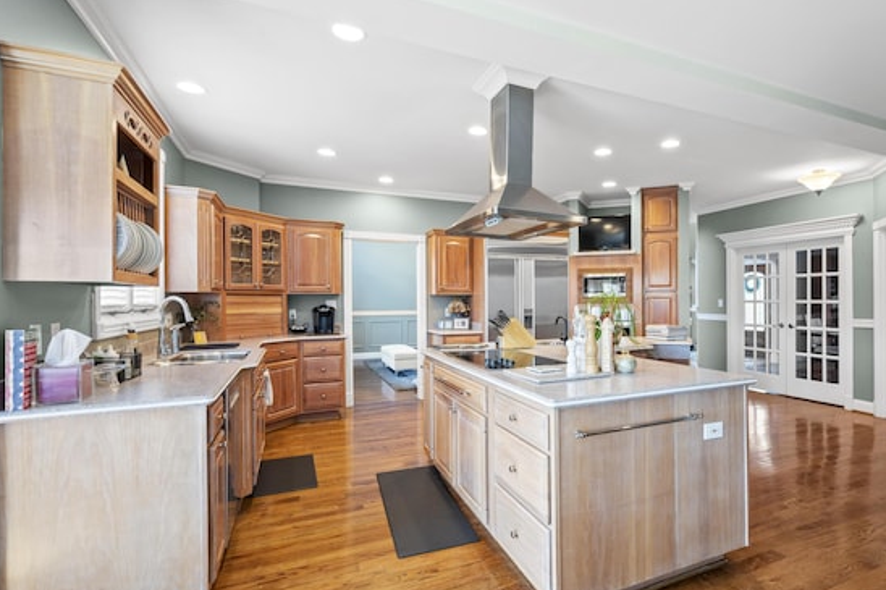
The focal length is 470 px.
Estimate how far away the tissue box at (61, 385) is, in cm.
176.7
